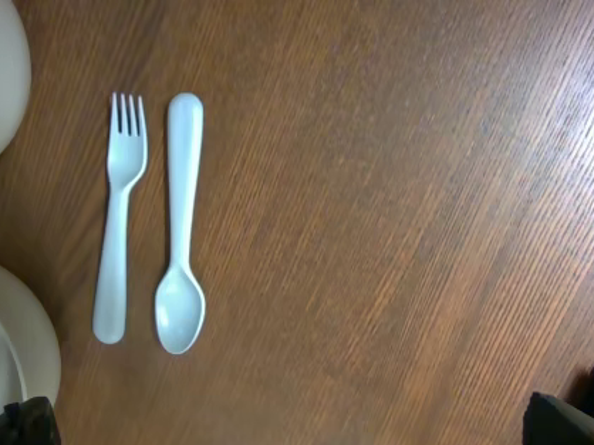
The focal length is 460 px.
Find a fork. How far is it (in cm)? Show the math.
Pixel: (127, 161)
Opposite edges: (111, 343), (132, 95)
Span in pixels = √((132 - 111)² + (343 - 95)²) = 249 px
Actual span ≈ 16.2 cm
Depth = focal length · actual span / span in pixels = 460 · 16.2 / 249 = 29.9 cm
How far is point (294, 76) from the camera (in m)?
0.27
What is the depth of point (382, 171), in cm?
27.5
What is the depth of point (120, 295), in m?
0.30
